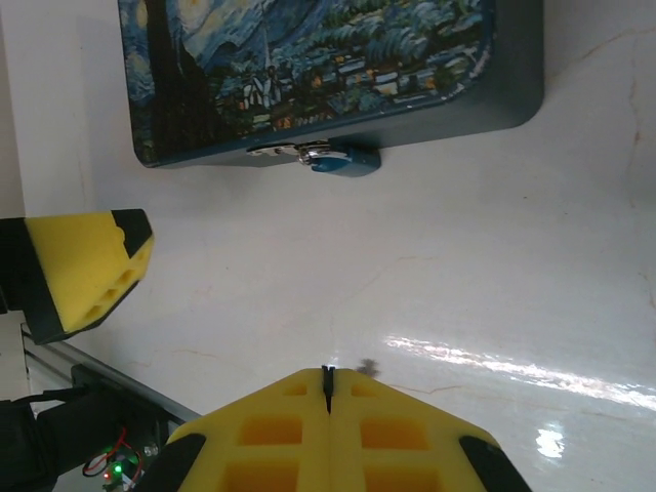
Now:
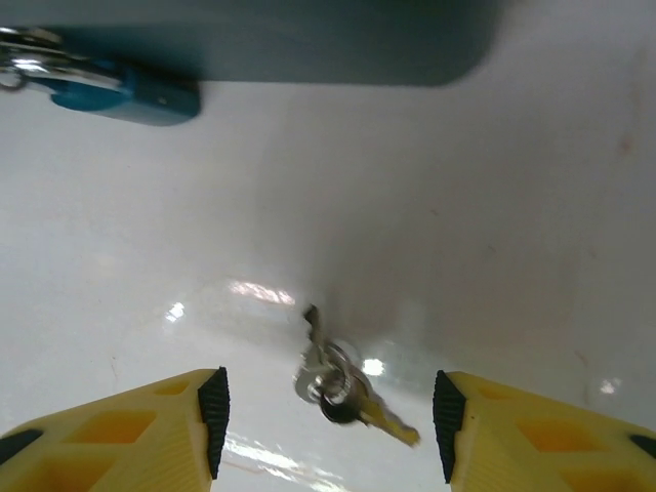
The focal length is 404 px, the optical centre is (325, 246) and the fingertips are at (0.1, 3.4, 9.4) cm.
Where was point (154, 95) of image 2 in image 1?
[360, 159]
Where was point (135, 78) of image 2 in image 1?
[353, 152]
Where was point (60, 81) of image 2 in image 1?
[321, 158]
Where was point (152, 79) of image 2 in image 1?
[359, 151]
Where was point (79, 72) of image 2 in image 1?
[331, 152]
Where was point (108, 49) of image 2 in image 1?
[342, 141]
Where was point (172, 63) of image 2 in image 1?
[371, 141]
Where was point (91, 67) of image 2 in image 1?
[336, 149]
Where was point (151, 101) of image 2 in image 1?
[359, 162]
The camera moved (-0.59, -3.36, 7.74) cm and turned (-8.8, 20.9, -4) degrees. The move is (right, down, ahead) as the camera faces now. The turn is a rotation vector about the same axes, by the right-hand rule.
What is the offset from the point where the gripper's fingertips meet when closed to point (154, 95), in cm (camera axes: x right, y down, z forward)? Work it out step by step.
Same point in image 1: (360, 159)
Lens distortion: small
Corrected for the turn = (360, 159) rotated by (8.8, -20.9, 4) degrees = (216, 84)
Disparity in x = 216 − 154 = 62 px
Pixels from centre = 216 − 325 = -109 px
Depth = (focal length × move right − pixels from centre × move ahead) / disparity = (404 × (-0.59) − (-109) × 7.74) / 62 = (-238.36 − (-843.66)) / 62 = 605.3 / 62 = 9.8 cm
Right of the camera = (x − centre x) × depth / focal length = (154 − 325) × 9.8 / 404 = -4.1 cm
Down from the camera = (y − centre y) × depth / focal length = (95 − 246) × 9.8 / 404 = -3.7 cm
Offset = (right, down, depth) − fingertips = (-4.1, -3.7, 9.8) − (0.1, 3.4, 9.4) = (-4.2, -7.1, 0.4) cm
Would closing now pinch that exact spot? no
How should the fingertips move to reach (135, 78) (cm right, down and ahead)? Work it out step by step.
Same point in image 1: (353, 152)
Lens distortion: small
Corrected for the turn = (353, 152) rotated by (8.8, -20.9, 4) degrees = (209, 75)
Disparity in x = 209 − 135 = 74 px
Pixels from centre = 209 − 325 = -116 px
Depth = (focal length × move right − pixels from centre × move ahead) / disparity = (404 × (-0.59) − (-116) × 7.74) / 74 = (-238.36 − (-897.84)) / 74 = 659.48 / 74 = 8.9 cm
Right of the camera = (x − centre x) × depth / focal length = (135 − 325) × 8.9 / 404 = -4.2 cm
Down from the camera = (y − centre y) × depth / focal length = (78 − 246) × 8.9 / 404 = -3.7 cm
Offset = (right, down, depth) − fingertips = (-4.2, -3.7, 8.9) − (0.1, 3.4, 9.4) = (-4.3, -7.1, -0.5) cm
Would closing now pinch that exact spot? no
